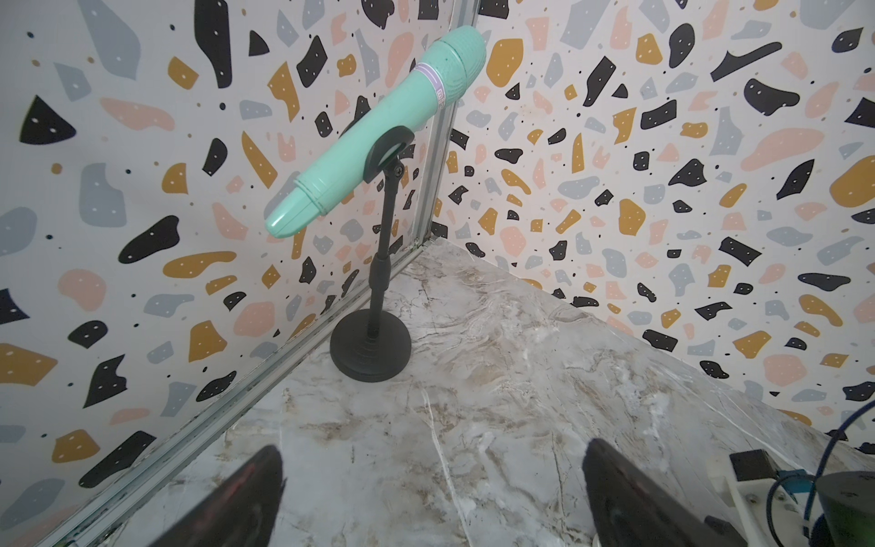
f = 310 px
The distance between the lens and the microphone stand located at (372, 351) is 412 millimeters.
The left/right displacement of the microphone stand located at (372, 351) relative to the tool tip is 81 millimeters to the left.
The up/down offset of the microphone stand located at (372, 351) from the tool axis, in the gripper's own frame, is 174 millimeters down.
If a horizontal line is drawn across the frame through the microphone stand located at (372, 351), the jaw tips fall below it.
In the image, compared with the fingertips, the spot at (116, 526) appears lower.
